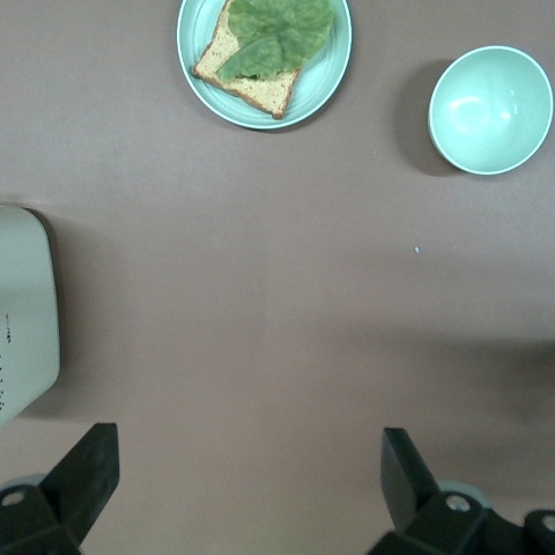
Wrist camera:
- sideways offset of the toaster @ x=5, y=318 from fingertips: left 27.8 cm
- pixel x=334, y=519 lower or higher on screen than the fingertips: lower
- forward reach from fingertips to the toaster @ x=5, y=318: 30.4 cm
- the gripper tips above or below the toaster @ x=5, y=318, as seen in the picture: below
